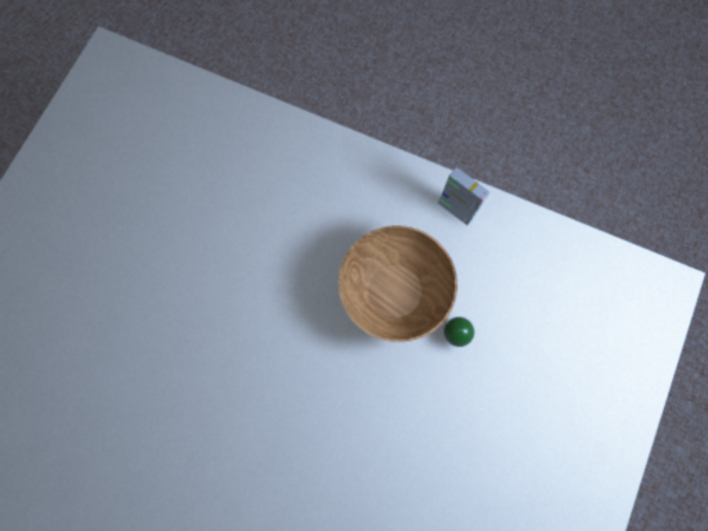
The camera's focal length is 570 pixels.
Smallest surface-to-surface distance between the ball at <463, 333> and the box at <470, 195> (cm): 14.2 cm
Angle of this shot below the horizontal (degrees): 76°
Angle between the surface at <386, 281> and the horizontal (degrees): 0°
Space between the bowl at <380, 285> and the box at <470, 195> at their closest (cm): 6.7 cm
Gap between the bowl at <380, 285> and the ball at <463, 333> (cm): 1.6 cm
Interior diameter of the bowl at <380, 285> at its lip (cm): 15.5 cm
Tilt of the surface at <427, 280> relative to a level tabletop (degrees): 42°
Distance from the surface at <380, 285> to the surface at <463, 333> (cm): 13.9 cm
